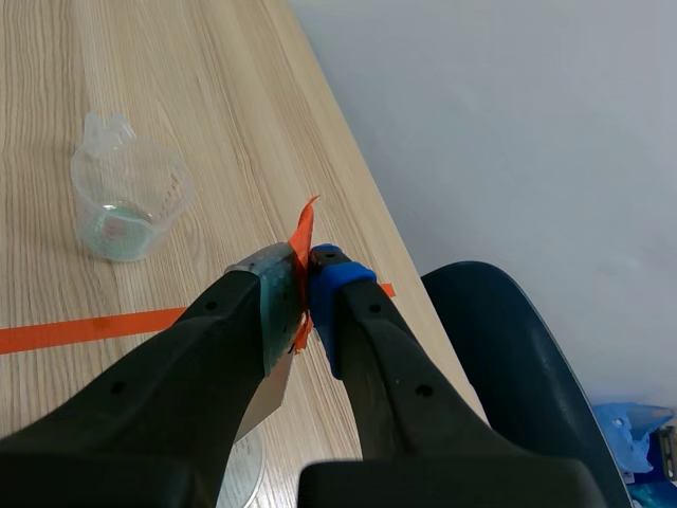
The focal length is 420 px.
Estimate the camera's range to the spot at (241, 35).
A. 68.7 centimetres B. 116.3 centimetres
A.
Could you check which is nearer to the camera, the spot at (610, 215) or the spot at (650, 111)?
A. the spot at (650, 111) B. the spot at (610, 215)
A.
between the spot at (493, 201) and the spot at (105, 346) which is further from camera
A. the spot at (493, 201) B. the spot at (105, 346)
A.
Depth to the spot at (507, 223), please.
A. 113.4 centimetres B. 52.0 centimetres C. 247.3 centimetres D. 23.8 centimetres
A.
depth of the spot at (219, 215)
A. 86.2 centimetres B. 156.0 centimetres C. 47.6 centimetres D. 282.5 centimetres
C.
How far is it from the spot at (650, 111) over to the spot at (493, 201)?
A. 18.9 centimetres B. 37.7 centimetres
B.
